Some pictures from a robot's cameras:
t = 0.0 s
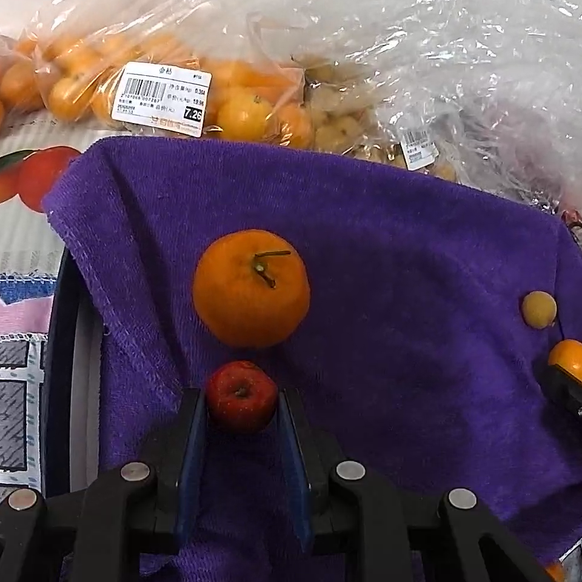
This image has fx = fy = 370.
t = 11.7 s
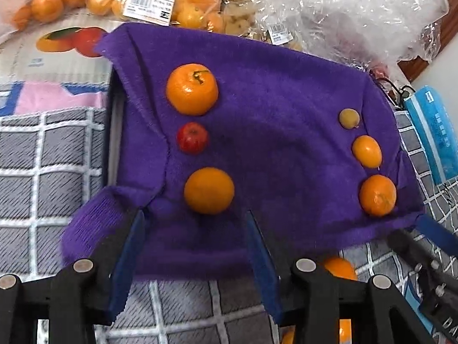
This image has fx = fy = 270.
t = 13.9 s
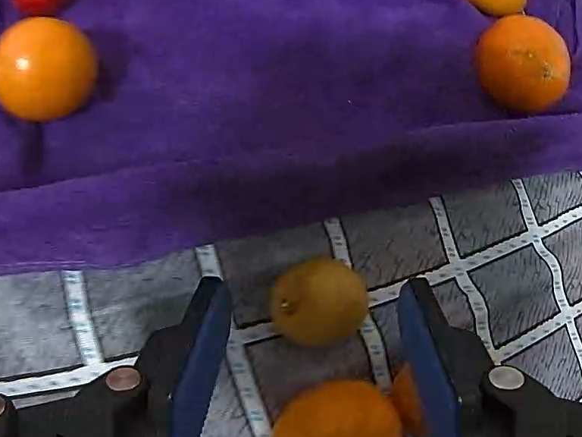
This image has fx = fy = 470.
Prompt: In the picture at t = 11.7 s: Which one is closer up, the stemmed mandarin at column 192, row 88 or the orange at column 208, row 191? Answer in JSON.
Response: {"estimate": "orange"}

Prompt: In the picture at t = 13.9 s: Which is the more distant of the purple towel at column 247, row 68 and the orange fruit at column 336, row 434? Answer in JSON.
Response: {"estimate": "purple towel"}

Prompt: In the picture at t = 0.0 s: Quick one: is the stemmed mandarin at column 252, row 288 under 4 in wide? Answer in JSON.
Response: {"estimate": true}

